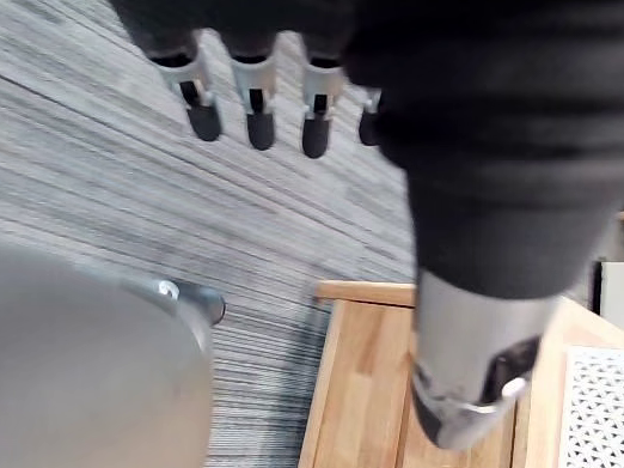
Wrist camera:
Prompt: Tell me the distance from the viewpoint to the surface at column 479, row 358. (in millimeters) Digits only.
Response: 77

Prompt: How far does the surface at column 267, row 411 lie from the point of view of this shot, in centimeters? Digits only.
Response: 66.9

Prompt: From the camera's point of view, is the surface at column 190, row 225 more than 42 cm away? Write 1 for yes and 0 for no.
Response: 1

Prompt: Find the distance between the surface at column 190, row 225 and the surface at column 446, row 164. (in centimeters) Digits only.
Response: 57.6

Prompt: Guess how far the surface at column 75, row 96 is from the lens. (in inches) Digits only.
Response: 20.4

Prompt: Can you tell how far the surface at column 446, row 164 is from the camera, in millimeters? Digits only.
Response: 58

